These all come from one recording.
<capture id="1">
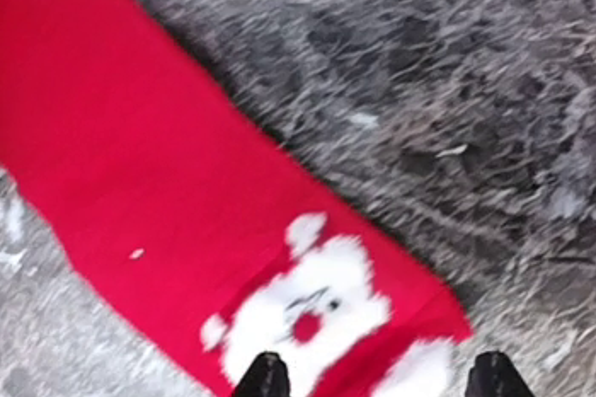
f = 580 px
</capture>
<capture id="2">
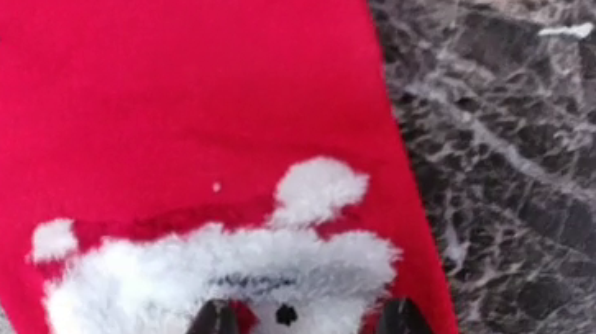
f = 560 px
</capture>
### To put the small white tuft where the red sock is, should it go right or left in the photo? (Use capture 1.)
left

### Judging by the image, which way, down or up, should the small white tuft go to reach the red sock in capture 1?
up

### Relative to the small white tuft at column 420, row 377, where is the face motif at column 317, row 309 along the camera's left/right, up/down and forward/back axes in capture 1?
1.3 inches left; 0.9 inches up; 0.1 inches back

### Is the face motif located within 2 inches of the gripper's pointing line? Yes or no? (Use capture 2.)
yes

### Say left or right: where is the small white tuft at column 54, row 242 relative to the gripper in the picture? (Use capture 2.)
left

